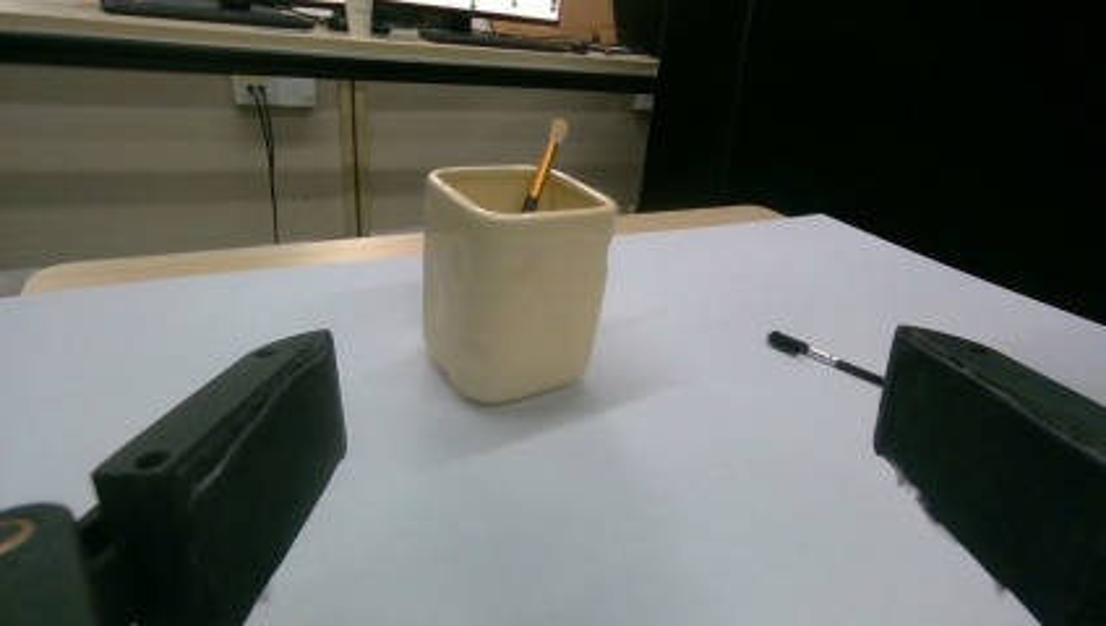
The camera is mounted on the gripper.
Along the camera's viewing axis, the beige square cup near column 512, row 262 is 26.1 centimeters out.
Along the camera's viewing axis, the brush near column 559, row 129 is 32.9 centimeters out.
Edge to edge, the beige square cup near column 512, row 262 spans 9.9 centimeters.
